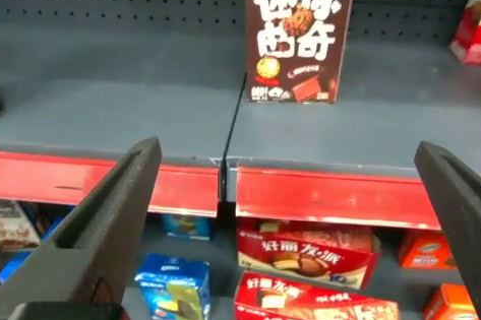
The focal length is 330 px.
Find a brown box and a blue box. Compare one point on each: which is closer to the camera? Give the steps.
Brown box: pixel (296, 5), depth ~ 30.3 cm
Blue box: pixel (172, 277), depth ~ 50.2 cm
Compare the depths: 30.3 < 50.2
Answer: brown box
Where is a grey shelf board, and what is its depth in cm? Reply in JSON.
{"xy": [104, 87], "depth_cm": 36.8}
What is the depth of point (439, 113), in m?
0.350
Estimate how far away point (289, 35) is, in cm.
31.9
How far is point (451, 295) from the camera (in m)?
0.519
